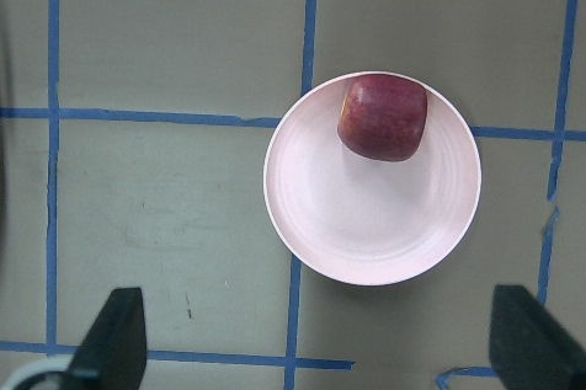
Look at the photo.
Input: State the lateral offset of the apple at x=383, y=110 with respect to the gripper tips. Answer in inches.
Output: 2.7 to the right
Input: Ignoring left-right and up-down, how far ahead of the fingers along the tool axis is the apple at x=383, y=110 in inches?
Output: 12.5
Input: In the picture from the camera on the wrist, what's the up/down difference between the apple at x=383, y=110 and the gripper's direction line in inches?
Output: 0.7 up
